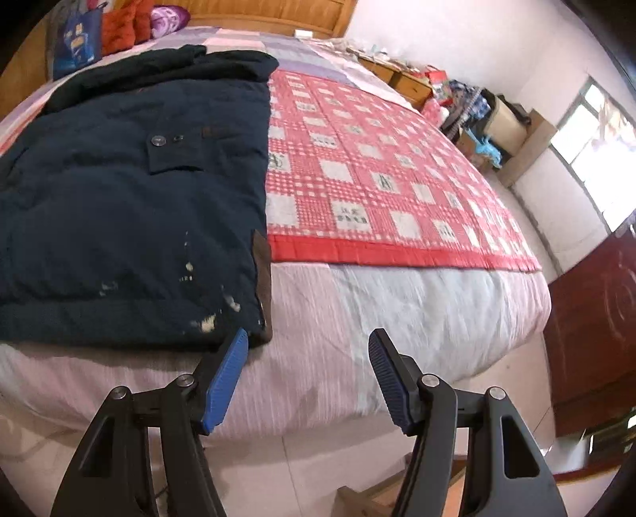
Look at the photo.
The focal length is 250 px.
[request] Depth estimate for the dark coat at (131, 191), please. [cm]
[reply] 16.4
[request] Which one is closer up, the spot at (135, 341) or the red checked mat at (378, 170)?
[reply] spot at (135, 341)
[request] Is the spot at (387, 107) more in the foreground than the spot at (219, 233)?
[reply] no
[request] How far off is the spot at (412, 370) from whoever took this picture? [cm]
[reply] 8.4
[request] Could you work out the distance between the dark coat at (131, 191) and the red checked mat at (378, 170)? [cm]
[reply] 31.3
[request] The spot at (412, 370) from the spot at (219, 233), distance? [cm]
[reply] 16.1
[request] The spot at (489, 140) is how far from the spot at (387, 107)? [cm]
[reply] 267.3
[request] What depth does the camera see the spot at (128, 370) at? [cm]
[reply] 11.5
